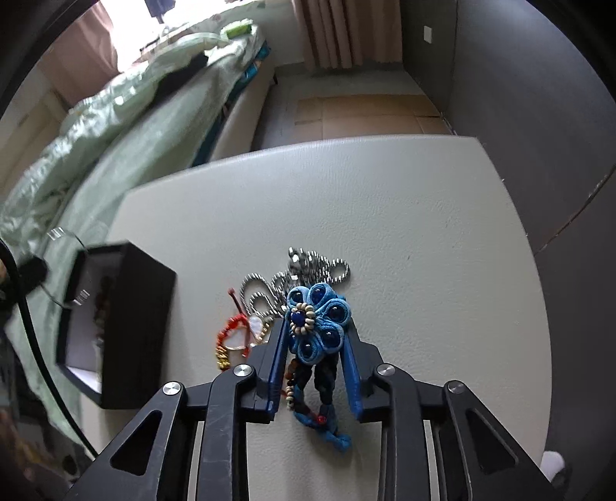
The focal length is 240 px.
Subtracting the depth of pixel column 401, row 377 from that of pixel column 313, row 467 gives thirty millimetres.
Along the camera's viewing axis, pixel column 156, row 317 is one hundred forty-nine millimetres out.
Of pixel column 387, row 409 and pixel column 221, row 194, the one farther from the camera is pixel column 221, row 194.
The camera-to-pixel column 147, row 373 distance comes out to one hundred thirty millimetres.
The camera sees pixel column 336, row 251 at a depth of one hundred fifty-four millimetres.
